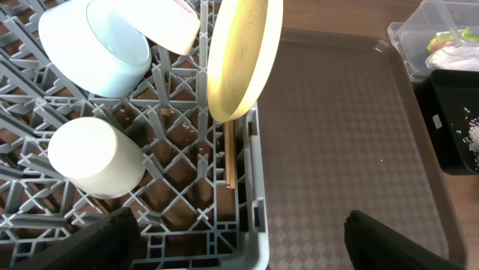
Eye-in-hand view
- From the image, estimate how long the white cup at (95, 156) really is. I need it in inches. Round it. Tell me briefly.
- Physically, the white cup at (95, 156) is about 4 inches in length.
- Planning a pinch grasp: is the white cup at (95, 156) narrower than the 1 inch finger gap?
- no
